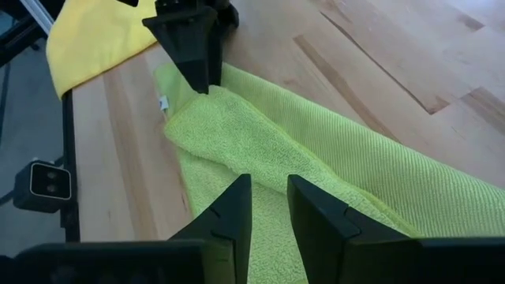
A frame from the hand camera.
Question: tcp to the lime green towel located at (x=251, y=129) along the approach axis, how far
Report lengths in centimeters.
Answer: 15.5 centimeters

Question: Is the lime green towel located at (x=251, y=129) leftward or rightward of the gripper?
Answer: left

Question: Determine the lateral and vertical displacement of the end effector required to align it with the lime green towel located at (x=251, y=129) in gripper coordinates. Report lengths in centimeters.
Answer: left by 1.1 centimeters, down by 2.7 centimeters

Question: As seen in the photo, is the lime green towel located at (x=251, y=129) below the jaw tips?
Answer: no

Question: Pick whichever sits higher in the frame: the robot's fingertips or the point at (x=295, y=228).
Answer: the robot's fingertips

